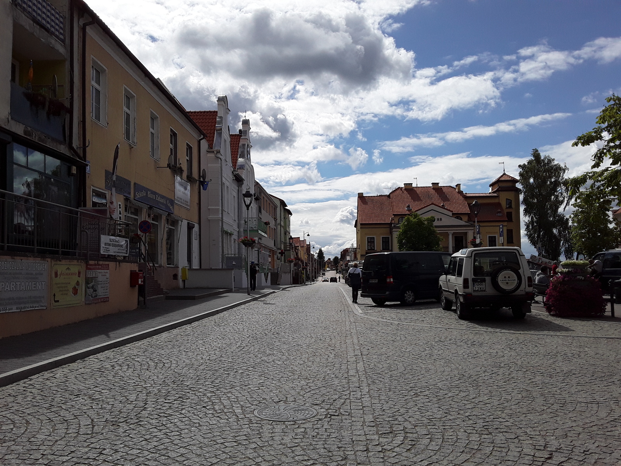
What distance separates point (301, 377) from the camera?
7.20 m

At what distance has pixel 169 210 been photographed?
25.8 meters

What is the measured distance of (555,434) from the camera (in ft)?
15.7

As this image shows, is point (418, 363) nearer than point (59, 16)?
Yes

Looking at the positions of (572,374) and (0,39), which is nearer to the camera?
(572,374)

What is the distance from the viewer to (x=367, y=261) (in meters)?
21.0

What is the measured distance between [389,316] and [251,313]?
14.2ft

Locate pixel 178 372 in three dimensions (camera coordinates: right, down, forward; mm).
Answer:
(-1779, 1889, 7586)

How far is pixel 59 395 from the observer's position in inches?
250

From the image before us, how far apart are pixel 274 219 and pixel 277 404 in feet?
231

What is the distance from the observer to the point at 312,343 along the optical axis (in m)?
10.4

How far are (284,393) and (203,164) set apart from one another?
30838 millimetres

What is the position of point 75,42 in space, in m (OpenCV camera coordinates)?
(-7.00, -5.67, 16.73)

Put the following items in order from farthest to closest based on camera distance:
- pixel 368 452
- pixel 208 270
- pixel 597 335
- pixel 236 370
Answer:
1. pixel 208 270
2. pixel 597 335
3. pixel 236 370
4. pixel 368 452

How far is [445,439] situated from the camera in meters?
4.66

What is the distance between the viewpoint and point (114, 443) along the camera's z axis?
15.1 feet

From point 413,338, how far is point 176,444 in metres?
7.35

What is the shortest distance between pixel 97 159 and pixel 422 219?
57.7 meters

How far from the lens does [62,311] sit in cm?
1221

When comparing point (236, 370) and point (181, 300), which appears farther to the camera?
point (181, 300)

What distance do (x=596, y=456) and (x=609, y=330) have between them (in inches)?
357

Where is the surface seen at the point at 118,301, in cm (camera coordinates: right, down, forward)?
(-531, 188, 1555)

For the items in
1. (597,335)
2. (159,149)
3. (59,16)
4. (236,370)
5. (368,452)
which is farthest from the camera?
(159,149)
